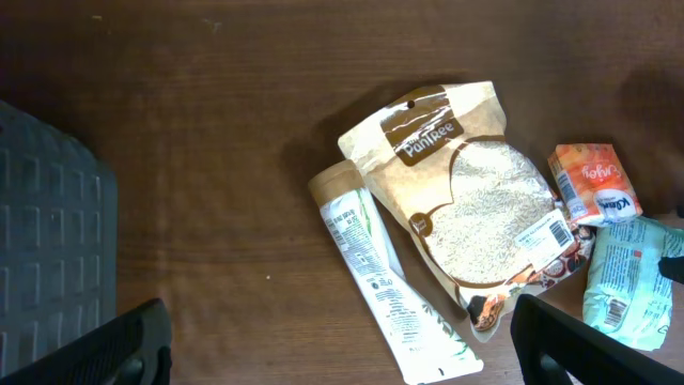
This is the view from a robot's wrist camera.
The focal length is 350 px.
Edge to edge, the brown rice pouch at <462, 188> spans 13.2 cm.
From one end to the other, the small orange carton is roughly 7.9 cm.
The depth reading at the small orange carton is 30.7 cm.
